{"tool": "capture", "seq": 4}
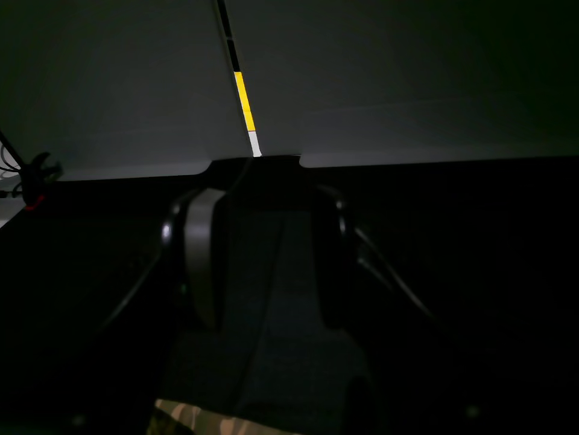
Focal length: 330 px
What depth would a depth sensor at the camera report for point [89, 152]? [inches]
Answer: 27.0
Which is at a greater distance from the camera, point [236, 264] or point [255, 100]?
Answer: point [255, 100]
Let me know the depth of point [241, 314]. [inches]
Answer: 17.5
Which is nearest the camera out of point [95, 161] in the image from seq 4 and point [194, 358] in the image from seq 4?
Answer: point [194, 358] in the image from seq 4
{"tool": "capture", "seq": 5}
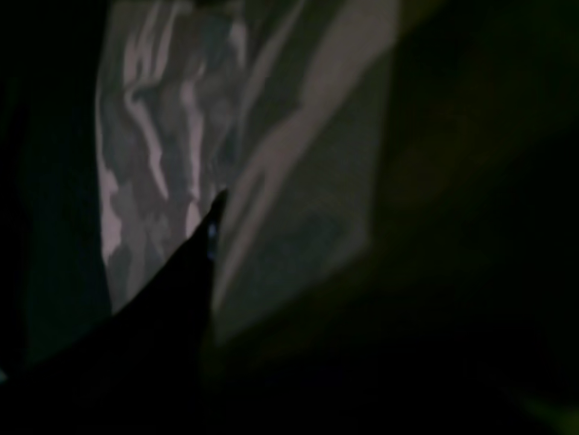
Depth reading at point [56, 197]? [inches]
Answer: 9.7
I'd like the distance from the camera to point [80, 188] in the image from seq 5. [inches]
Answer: 9.4
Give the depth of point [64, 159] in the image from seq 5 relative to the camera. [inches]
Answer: 9.5
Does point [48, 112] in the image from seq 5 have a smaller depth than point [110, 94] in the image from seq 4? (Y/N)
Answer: Y
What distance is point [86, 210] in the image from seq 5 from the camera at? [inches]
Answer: 9.3
